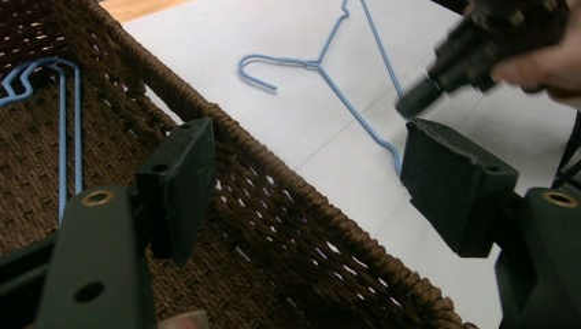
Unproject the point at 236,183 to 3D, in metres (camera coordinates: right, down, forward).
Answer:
(-0.031, 0.011, 0.173)

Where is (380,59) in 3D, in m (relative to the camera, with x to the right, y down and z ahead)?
(0.124, -0.142, 0.403)

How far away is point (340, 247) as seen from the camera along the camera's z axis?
5.10 inches

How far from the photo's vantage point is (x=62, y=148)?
0.812ft

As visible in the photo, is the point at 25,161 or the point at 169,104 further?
the point at 25,161

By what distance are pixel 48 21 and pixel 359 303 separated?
347mm

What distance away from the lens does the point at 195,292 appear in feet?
0.664

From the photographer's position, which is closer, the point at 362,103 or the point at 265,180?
the point at 265,180

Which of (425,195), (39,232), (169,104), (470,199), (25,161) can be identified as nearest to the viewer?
(470,199)

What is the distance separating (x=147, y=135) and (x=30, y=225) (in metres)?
0.102

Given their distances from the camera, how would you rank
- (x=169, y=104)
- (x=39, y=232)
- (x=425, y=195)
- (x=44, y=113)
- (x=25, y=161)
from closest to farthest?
(x=425, y=195) → (x=169, y=104) → (x=39, y=232) → (x=25, y=161) → (x=44, y=113)

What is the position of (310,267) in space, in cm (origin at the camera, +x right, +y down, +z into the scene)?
(1.1, 5.5, 15.6)

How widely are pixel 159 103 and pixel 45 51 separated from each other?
4.51 inches

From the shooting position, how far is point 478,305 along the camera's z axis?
0.227m

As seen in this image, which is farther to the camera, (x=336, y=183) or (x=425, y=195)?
(x=336, y=183)

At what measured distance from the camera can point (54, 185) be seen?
0.231m

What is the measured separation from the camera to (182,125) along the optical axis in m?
0.104

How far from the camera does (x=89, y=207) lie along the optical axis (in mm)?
69

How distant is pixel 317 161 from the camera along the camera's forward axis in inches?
11.28

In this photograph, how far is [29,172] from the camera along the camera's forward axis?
235 mm

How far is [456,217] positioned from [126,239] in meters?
0.085

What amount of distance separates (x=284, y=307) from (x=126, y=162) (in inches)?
6.92

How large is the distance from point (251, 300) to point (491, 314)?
183 mm
